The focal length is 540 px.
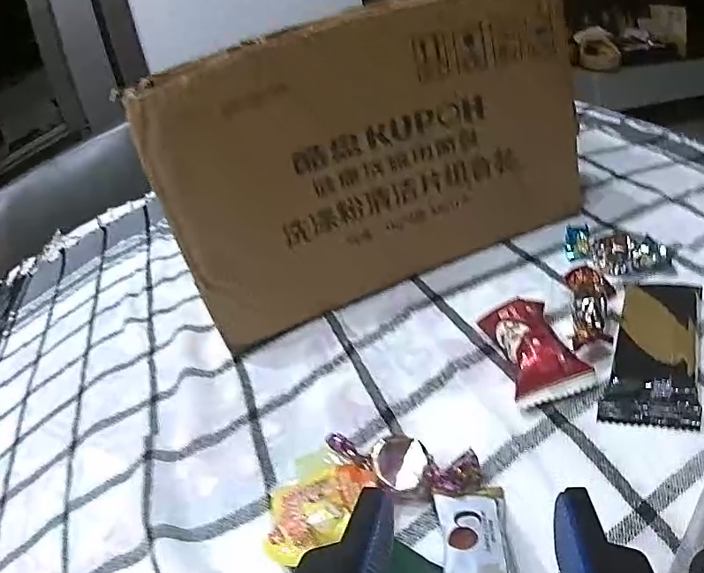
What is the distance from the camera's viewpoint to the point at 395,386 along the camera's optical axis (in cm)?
23.9

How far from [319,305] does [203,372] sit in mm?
75

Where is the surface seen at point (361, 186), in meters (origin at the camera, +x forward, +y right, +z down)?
(0.274, 0.004, -0.051)

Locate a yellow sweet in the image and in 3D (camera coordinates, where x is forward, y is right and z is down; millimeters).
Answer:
(307, 520), at (173, -17, 78)

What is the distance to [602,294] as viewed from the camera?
23.5 centimetres

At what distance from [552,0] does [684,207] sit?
158 mm

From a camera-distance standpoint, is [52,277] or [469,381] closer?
[469,381]

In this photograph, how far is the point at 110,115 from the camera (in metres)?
1.417

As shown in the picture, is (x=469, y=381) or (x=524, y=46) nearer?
(x=469, y=381)

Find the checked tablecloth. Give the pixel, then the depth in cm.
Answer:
[64, 471], 26.3 cm

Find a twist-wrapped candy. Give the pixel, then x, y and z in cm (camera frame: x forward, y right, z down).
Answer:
(402, 462), at (18.2, 1.7, 6.1)

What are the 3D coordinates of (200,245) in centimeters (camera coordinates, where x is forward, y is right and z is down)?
(26.3, -7.5, -2.2)

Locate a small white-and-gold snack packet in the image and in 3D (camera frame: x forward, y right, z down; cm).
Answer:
[477, 553], at (14.3, 3.5, 7.8)

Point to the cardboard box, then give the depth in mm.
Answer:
[356,162], 267 mm

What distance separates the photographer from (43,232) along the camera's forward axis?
2.328ft

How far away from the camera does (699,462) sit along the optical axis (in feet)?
0.510

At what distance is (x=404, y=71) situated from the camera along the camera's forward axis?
0.251 metres

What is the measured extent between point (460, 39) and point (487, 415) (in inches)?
7.17

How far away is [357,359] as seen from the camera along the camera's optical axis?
26.5cm

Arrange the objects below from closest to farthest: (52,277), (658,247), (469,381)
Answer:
1. (469,381)
2. (658,247)
3. (52,277)

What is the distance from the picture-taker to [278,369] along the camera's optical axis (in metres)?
0.277
